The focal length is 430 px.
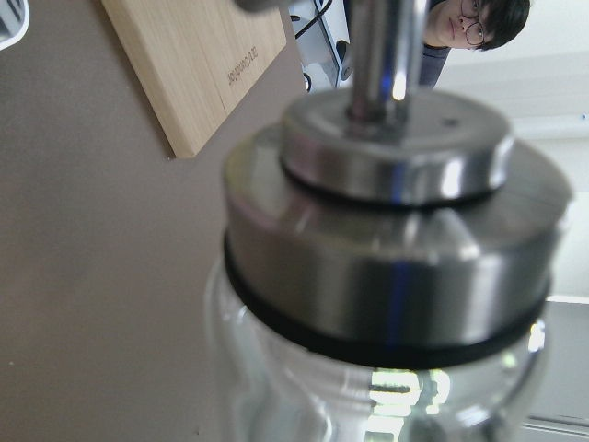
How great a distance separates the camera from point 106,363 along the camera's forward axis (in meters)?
0.265

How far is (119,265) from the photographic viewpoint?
27.5 cm

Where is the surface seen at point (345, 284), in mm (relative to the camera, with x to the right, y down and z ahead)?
(33, 43, 281)

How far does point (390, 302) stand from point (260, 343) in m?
0.100

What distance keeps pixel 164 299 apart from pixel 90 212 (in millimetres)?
93

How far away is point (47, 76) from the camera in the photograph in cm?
22.6

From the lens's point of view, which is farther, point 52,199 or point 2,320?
point 52,199

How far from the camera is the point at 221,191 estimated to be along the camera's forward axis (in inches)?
15.38

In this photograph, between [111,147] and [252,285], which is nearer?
[111,147]

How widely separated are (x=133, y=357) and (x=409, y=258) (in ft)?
0.647

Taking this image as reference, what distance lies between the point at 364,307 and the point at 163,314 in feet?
0.487

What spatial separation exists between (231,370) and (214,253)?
10.4 centimetres

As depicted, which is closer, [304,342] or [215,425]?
[304,342]

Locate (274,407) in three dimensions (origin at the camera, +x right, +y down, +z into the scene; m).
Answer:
(-0.015, 0.131, 0.297)

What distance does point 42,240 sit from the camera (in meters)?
0.224

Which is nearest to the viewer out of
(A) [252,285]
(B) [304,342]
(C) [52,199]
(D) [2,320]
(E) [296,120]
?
(D) [2,320]

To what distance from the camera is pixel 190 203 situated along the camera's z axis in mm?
347

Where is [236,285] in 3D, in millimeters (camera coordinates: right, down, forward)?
(-46, 51, 328)

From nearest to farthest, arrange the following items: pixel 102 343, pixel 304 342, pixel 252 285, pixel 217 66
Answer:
pixel 102 343, pixel 304 342, pixel 252 285, pixel 217 66

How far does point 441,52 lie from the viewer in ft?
4.479

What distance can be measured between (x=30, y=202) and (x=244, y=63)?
239mm

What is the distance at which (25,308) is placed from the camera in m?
0.215

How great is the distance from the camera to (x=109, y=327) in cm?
26.8
